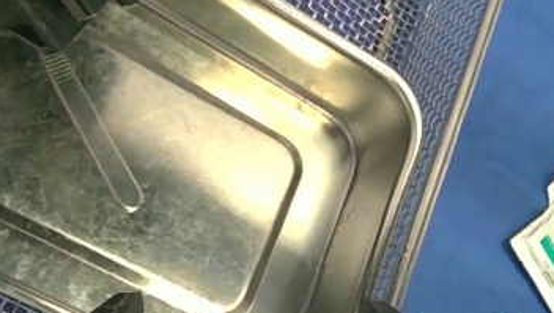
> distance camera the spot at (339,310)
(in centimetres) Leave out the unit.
27.4
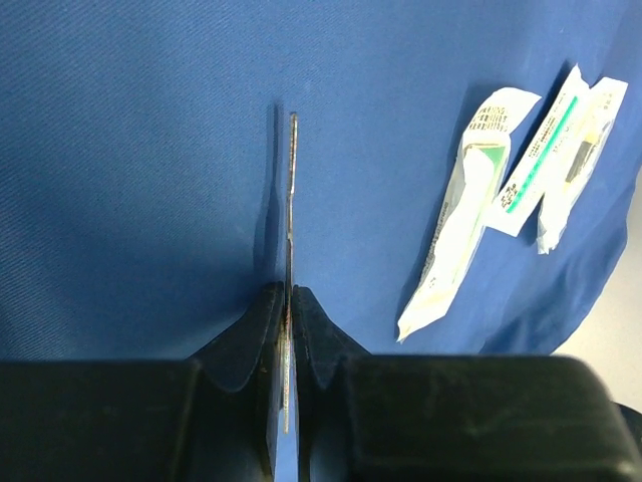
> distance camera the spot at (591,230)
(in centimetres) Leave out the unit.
45.2
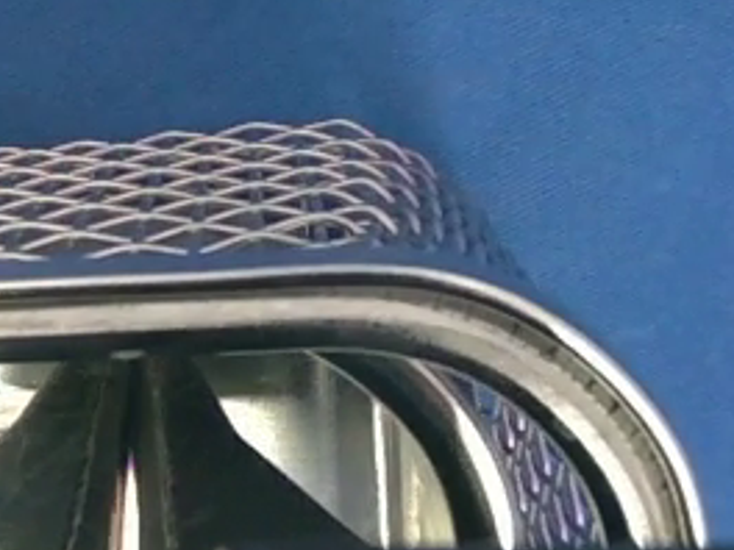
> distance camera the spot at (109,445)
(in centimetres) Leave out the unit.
10.5
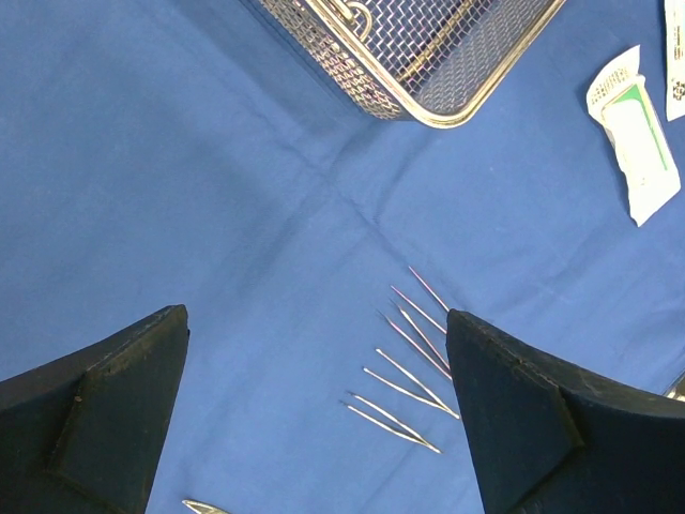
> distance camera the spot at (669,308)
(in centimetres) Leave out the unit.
41.9
